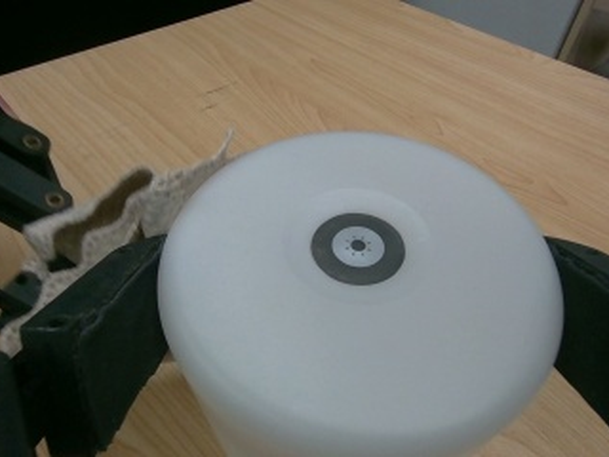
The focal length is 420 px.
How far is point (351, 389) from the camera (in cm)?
6.1
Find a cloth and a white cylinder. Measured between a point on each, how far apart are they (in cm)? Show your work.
Cloth: at (88, 238), depth ≈ 10.9 cm
White cylinder: at (362, 296), depth ≈ 7.2 cm
Offset across the image ≈ 6.9 cm
Depth offset = 10.9 - 7.2 = 3.7 cm
Straight-line distance = √(offset across the image² + depth offset²) = √(6.9² + 3.7²) = 7.8 cm
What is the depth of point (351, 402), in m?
0.060
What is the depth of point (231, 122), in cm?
32.3
